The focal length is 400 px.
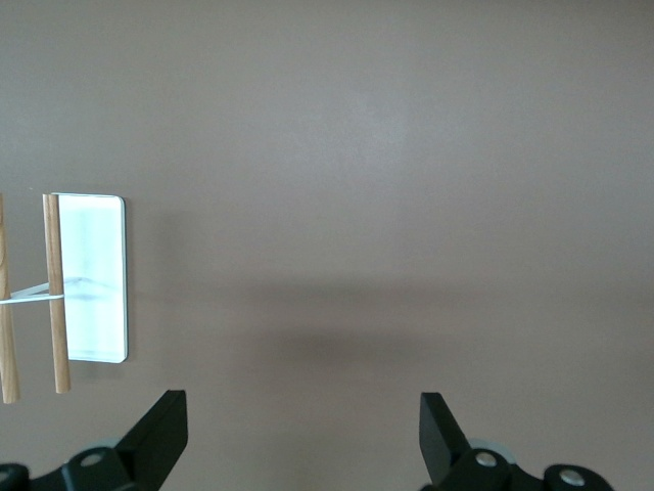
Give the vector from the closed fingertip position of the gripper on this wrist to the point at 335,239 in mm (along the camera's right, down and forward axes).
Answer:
(18, -76, 368)

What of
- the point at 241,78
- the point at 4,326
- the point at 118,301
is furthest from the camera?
the point at 118,301

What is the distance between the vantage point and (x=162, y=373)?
22.56 inches

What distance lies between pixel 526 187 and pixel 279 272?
343 mm

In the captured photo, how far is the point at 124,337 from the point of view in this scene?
566 mm

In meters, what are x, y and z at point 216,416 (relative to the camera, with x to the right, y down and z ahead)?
(-0.167, 0.244, 0.576)

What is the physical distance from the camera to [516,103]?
1.626 feet

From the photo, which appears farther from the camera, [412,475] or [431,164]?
[412,475]

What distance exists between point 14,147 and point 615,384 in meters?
0.886

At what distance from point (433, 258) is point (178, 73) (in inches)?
16.42

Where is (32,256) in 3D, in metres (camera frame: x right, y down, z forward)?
(-0.429, 0.009, 0.565)

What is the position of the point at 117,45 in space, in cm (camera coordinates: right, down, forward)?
(-28.3, -27.1, 52.0)

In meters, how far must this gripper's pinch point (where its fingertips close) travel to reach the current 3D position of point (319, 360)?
0.401

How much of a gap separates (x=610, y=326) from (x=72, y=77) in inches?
31.31

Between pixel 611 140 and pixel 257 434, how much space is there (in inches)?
24.37

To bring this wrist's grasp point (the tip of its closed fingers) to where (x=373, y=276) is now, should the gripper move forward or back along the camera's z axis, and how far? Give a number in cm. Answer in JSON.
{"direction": "forward", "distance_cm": 37.0}

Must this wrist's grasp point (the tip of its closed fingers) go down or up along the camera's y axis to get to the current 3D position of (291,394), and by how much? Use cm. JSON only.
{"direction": "down", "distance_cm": 14.3}

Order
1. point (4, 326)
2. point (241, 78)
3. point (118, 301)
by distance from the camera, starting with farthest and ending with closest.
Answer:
point (118, 301)
point (241, 78)
point (4, 326)

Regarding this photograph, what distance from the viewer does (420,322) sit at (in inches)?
21.19

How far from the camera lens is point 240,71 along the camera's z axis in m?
0.513

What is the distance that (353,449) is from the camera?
1.861ft

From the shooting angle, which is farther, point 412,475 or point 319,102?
point 412,475

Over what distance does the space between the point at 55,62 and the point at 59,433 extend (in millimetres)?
536

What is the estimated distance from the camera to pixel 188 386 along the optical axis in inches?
22.55

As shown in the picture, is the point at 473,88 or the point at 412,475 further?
the point at 412,475

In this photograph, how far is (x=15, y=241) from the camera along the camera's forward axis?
1.849 ft

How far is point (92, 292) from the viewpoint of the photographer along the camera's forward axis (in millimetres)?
561
